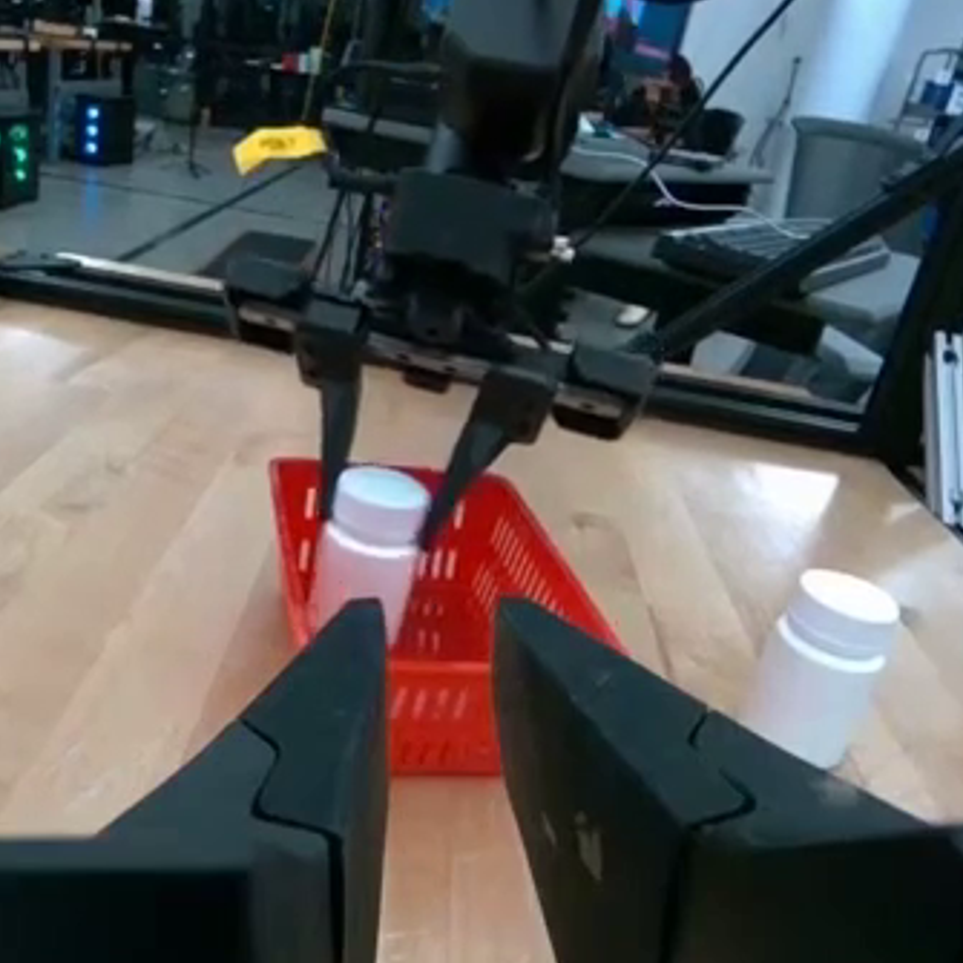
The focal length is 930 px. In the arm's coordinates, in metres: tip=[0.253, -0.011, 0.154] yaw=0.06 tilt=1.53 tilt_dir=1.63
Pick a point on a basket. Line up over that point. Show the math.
Basket: at (447, 731)
Where the gripper would land: below the picture
Gap right in the picture ≈ 0.047 m
Gap up in the picture ≈ 0.165 m
Picture right, in the arm's axes = (cos(yaw), sin(yaw)) = (cos(0.06), sin(0.06)) = (0.998, 0.060)
Picture up, in the arm's axes = (-sin(yaw), cos(yaw)) = (-0.060, 0.998)
Move = gap right · picture right + gap up · picture up = 0.047 · (0.998, 0.060) + 0.165 · (-0.060, 0.998) = (0.037, 0.167) m
Target = tip + move = (0.253, -0.011) + (0.037, 0.167) = (0.290, 0.156) m
Distance to move = √(0.037² + 0.167²) = 0.171 m
Lined up to begin with (within 0.02 m)? 0.171 ≥ 0.02, so no
